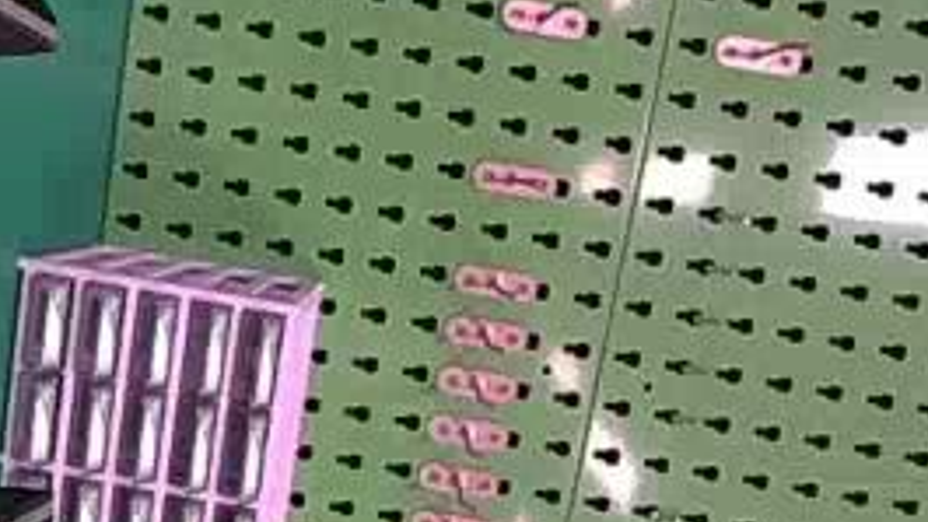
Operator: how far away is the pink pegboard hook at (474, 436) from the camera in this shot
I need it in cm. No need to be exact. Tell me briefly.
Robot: The depth is 75 cm.
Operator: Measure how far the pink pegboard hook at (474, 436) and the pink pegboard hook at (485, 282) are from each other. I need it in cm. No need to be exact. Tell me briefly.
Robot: approx 15 cm
